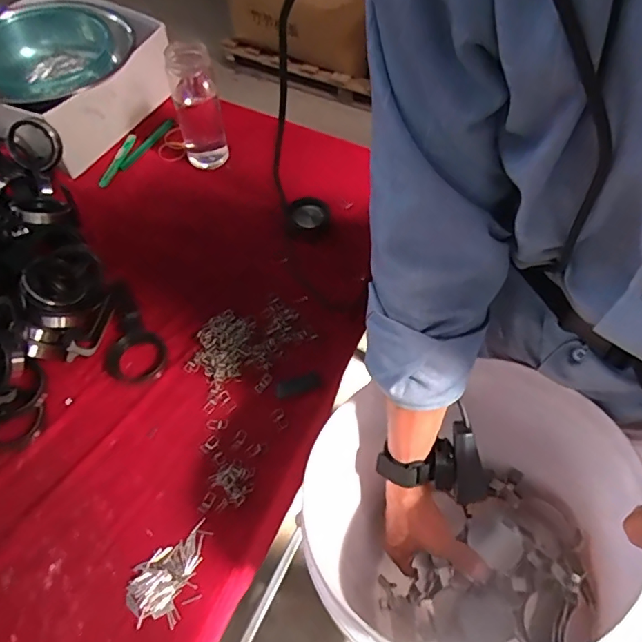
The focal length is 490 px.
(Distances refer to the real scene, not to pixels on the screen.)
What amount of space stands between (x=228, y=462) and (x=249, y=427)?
0.047m

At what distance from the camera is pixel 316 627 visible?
106.6 cm

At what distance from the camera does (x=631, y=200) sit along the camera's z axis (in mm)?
225

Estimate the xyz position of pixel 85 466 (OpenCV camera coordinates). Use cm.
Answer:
(-27.7, 17.1, 57.7)

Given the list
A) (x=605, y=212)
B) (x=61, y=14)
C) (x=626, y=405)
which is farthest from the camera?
(x=61, y=14)

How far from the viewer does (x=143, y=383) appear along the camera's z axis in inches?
24.55

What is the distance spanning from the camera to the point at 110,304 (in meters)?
0.632

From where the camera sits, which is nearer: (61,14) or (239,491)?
(239,491)

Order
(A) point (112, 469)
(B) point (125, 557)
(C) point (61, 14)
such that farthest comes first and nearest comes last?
(C) point (61, 14), (A) point (112, 469), (B) point (125, 557)

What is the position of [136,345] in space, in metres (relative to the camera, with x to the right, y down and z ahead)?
(-0.244, 0.032, 0.647)

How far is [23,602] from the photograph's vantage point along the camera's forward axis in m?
0.499

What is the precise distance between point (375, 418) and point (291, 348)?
0.616 feet

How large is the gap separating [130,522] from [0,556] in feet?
0.439

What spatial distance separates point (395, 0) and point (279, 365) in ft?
1.536

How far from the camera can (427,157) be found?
28.0 cm

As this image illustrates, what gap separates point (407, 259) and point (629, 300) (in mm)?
128

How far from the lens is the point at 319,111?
1.753 m

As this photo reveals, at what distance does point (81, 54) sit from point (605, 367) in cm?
85.4

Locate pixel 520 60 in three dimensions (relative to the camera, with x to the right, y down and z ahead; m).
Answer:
(0.082, -0.108, 0.203)

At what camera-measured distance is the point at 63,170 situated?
2.421 ft

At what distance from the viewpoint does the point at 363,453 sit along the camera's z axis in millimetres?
503

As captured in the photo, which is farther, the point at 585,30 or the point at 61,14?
the point at 61,14

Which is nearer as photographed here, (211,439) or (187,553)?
(187,553)
